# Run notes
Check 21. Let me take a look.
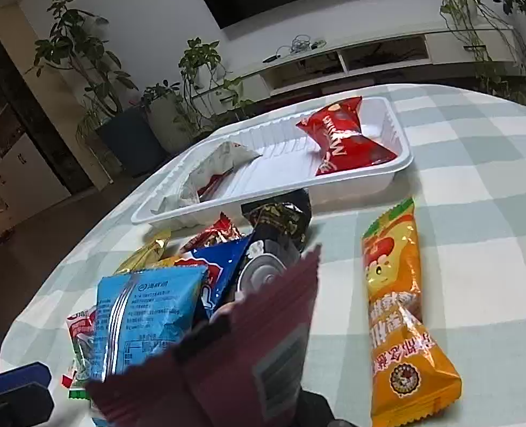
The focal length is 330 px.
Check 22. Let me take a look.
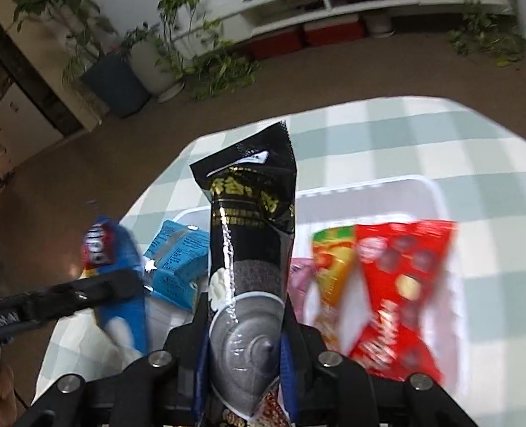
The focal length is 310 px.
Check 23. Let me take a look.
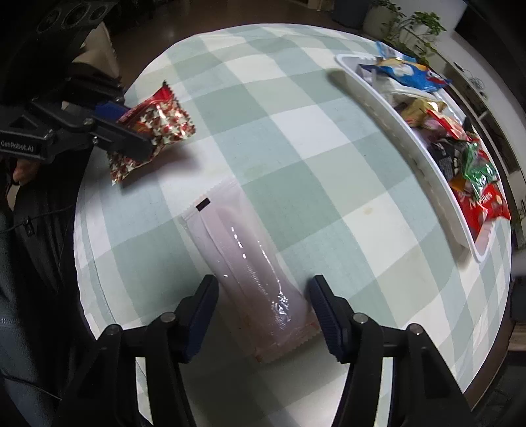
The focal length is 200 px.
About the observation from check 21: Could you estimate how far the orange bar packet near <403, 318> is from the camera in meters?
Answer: Estimated at 0.128 meters.
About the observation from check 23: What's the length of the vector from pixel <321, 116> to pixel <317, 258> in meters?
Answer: About 0.118 meters, straight-line.
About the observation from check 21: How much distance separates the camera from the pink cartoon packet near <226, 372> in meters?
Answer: It's about 0.050 meters away.
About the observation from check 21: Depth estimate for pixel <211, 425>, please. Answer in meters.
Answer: 0.055 meters, roughly.
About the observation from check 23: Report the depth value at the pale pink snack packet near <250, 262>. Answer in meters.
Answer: About 0.117 meters.
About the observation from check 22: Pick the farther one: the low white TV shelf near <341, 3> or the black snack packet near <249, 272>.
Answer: The more distant is the low white TV shelf.
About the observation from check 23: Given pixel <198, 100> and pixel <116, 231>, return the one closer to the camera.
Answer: The closer one is pixel <116, 231>.
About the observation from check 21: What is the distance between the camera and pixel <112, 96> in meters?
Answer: The camera is 2.366 meters from pixel <112, 96>.
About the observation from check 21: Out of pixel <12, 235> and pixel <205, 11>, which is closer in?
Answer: Pixel <205, 11> is closest.
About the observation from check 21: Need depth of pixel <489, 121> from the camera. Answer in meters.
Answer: Close to 0.298 meters.
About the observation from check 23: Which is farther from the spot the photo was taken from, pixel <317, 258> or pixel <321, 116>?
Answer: My answer is pixel <321, 116>.
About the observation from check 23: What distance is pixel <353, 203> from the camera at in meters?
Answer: 0.128 meters from the camera.
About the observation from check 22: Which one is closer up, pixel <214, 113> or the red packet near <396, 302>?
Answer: The red packet near <396, 302> is nearer the lens.
